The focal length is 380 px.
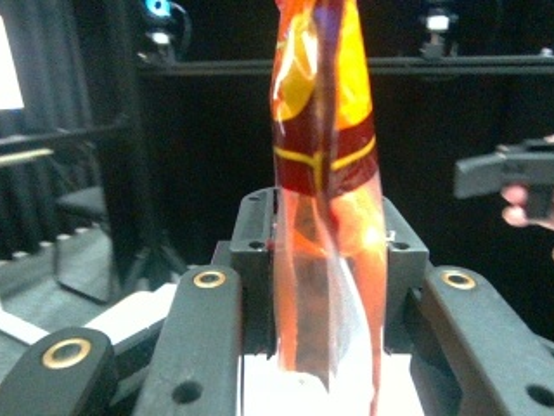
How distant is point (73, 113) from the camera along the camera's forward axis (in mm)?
2252

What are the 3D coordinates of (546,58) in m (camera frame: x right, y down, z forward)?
(0.614, -0.342, 0.850)

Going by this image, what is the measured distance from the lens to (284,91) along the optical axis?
0.227 ft

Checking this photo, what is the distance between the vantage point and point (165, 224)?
155.7 centimetres

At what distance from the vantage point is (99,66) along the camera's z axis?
1.301m

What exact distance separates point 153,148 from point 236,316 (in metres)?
1.461

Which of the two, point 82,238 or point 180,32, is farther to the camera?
point 82,238

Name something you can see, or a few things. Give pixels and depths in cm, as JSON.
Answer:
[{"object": "bag", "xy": [326, 198], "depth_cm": 6.9}]

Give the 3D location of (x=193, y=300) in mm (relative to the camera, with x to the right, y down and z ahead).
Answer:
(-15, 17, 67)

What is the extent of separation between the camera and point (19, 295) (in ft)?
5.812

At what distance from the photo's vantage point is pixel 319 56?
0.066m

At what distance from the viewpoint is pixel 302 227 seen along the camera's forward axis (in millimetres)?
71

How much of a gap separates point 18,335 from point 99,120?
0.895 metres

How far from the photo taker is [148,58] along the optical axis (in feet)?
4.365

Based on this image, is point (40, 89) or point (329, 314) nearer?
point (329, 314)

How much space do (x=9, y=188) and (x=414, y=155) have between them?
2067mm

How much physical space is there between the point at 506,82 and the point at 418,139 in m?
0.256

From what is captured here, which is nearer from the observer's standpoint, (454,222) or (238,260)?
(238,260)
